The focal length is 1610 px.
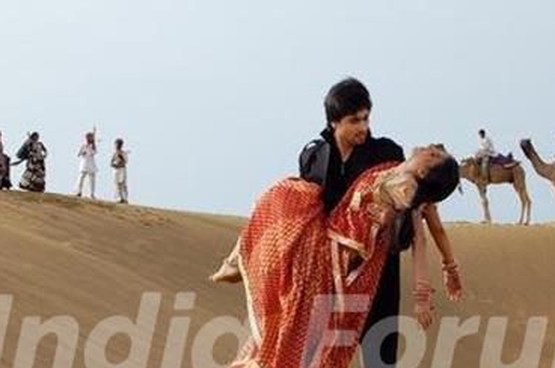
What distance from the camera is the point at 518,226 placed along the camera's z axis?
32.0 meters

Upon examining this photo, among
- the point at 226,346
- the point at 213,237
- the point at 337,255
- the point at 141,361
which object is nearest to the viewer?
the point at 337,255

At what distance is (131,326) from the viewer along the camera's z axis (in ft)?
51.5

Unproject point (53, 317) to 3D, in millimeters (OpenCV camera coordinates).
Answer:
(-1979, 1181, 14311)

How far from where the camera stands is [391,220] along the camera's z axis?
280 inches

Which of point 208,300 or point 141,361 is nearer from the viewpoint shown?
point 141,361

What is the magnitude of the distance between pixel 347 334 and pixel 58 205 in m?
19.8

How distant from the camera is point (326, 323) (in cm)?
724

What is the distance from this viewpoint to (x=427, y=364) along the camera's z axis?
919 inches

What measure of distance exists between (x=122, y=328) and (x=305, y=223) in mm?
8345

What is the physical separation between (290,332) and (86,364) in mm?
4998

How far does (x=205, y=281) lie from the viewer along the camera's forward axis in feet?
81.1

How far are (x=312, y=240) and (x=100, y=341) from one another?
647 cm

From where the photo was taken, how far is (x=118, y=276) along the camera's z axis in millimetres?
19424

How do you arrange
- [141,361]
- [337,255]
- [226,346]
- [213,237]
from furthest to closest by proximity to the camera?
[213,237]
[226,346]
[141,361]
[337,255]

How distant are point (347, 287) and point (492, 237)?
24.0 metres

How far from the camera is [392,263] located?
7.44 metres

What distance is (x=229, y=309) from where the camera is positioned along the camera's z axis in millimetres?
23208

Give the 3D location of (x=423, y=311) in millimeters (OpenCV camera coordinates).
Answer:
(642, 563, 7080)

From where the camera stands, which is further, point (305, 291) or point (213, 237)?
point (213, 237)

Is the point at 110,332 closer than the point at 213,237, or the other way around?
the point at 110,332

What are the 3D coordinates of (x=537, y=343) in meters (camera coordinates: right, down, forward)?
(4.25, 2.60, 26.13)

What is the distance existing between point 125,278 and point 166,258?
558 centimetres
